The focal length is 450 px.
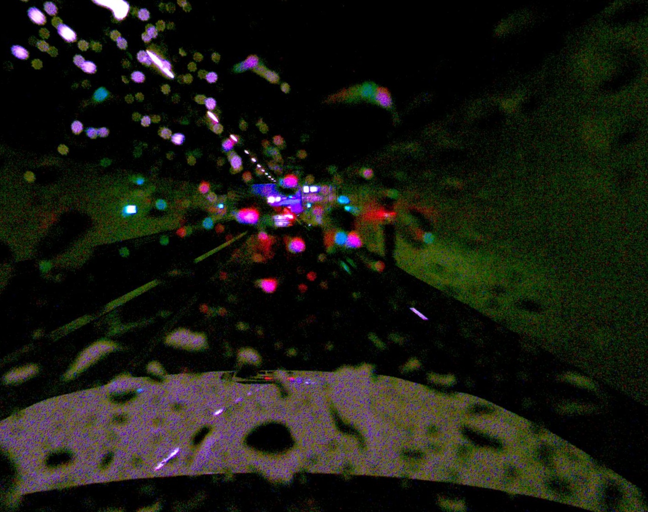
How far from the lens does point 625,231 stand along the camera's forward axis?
3.84m

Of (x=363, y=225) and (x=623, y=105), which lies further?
(x=363, y=225)

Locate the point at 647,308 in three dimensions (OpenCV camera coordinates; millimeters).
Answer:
(2256, 336, 3699)

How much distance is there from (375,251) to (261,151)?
1762cm

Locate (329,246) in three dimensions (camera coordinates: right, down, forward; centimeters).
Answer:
(7, -41, 1707)

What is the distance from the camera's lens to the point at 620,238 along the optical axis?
3865 mm

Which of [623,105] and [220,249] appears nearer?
[623,105]

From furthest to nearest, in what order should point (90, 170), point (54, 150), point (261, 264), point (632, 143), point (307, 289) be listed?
point (90, 170)
point (54, 150)
point (261, 264)
point (307, 289)
point (632, 143)

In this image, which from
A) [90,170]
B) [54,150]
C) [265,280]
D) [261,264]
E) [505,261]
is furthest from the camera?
[90,170]

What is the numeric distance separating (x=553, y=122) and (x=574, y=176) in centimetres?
57

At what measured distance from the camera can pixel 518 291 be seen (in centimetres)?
551

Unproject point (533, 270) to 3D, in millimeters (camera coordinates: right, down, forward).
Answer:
(2123, 110, 5169)

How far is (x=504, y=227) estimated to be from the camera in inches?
225

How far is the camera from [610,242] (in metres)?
4.00

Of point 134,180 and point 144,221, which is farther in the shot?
point 144,221

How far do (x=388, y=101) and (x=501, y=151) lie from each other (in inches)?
234

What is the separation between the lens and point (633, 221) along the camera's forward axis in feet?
12.3

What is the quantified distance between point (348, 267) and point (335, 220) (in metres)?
12.7

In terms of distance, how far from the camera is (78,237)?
13982 millimetres

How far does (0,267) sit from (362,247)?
10.7 metres

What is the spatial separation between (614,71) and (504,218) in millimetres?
2156

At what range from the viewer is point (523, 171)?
515cm

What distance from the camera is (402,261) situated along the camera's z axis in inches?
423
